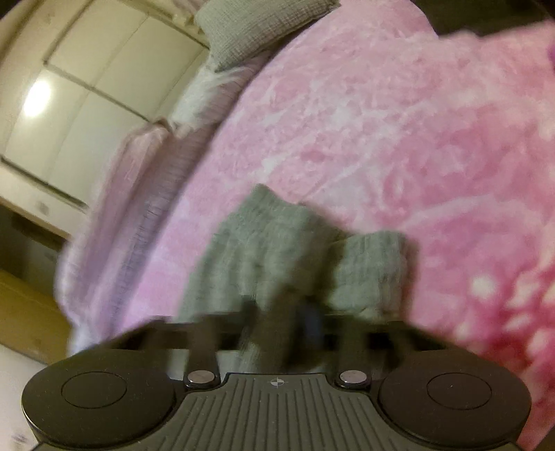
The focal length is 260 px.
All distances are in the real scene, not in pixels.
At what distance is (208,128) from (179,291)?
493mm

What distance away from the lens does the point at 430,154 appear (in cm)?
15.3

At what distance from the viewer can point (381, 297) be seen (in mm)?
111

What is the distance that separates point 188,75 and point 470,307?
94.21 inches

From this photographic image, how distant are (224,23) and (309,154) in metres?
0.680

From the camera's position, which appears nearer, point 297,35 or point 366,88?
point 366,88

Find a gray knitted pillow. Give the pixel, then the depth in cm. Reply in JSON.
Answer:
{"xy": [256, 27], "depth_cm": 57.4}

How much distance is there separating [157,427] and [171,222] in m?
0.686

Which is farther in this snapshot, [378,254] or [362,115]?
[362,115]

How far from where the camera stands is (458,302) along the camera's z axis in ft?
0.347

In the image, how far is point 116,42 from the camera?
1402mm

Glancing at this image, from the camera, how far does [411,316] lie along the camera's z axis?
0.123 metres

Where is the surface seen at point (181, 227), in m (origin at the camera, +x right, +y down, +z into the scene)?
(-0.212, -0.015, 0.578)

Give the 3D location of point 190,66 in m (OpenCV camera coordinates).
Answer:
(-0.712, -1.462, 1.808)

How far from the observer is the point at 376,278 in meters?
0.117

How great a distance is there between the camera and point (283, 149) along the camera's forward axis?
0.345m

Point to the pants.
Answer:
(271, 243)

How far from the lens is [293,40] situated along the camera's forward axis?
583 millimetres

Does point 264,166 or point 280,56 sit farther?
point 280,56
